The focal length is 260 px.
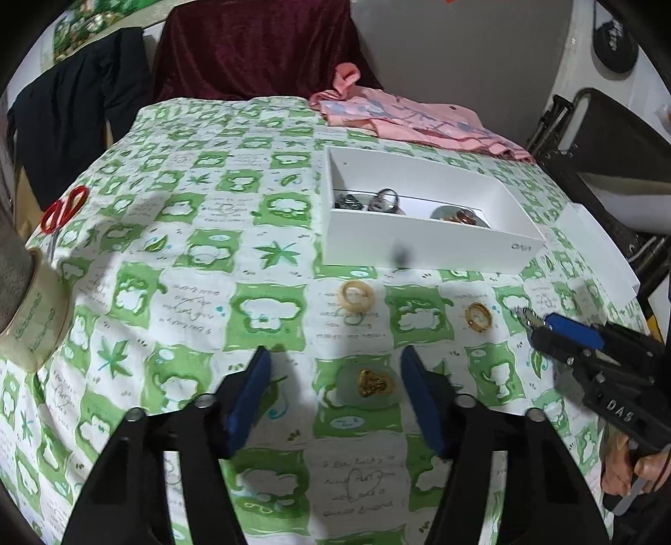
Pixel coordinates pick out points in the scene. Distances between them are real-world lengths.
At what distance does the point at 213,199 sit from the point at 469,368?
0.769 feet

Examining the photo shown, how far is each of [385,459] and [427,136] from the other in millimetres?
428

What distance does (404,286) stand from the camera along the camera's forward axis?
16.9cm

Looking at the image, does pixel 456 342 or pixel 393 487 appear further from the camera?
pixel 456 342

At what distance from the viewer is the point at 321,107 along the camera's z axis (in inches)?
14.27

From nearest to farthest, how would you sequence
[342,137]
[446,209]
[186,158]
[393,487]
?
[393,487]
[446,209]
[186,158]
[342,137]

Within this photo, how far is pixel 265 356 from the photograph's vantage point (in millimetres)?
108

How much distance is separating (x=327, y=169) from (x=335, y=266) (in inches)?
2.71

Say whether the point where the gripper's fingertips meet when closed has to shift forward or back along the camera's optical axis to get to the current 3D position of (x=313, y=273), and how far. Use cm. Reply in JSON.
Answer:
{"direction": "forward", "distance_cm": 3.4}

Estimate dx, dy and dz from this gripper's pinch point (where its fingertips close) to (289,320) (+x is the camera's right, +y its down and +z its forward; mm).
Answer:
(-26, -15, 11)

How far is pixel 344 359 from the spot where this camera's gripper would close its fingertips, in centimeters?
0.6

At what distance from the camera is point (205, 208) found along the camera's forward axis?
0.627 feet

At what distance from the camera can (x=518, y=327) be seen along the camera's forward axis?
160 millimetres

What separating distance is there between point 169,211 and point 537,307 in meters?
0.331

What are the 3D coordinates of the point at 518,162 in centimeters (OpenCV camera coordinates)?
(42.2, -28.6, 44.0)

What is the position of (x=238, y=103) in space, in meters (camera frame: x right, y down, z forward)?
(-0.194, -0.356, 0.387)

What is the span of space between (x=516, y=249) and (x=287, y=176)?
0.710 ft

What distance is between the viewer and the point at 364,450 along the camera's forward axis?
103 mm

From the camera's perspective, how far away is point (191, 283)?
14.4 cm

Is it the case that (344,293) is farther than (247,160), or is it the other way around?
(247,160)

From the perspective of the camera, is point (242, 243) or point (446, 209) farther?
point (446, 209)

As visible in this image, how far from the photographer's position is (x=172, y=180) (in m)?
0.216

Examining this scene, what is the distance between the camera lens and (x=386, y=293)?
0.163 m

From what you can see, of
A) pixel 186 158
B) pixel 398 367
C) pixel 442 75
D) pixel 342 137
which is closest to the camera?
pixel 398 367

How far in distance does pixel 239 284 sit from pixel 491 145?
0.529 metres

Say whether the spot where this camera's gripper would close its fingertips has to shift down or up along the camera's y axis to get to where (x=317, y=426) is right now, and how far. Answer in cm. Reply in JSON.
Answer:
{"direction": "down", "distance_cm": 3.2}

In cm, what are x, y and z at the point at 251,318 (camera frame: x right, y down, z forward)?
(-4.8, 1.8, 13.8)
